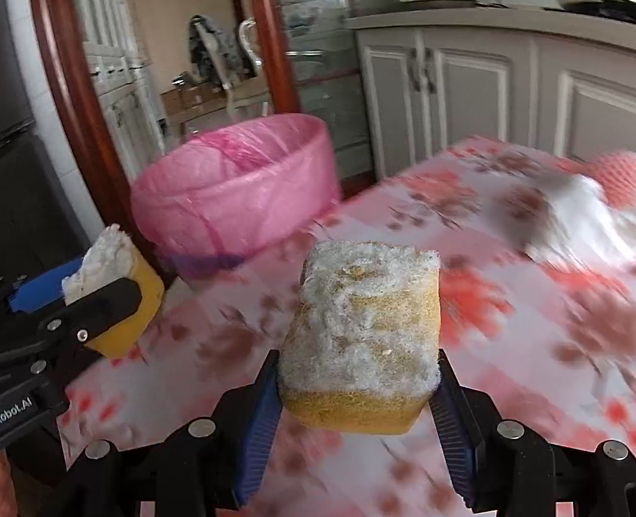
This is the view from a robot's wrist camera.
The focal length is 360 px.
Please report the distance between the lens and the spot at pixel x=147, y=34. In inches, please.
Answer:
~163.7 in
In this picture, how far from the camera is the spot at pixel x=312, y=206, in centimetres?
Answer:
~36.7 cm
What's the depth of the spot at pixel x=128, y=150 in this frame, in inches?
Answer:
~65.4 in
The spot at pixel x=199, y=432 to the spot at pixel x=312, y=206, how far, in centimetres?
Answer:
~30.6 cm
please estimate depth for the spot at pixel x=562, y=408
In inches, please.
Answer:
~6.1 in
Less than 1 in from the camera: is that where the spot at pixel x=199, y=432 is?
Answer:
no
